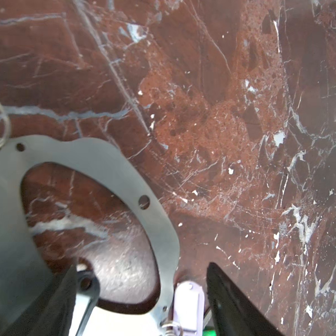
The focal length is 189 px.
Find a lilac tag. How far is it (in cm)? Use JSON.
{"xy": [189, 302], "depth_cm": 14.1}
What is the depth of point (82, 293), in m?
0.107
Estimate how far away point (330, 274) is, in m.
0.287
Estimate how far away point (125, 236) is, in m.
0.122
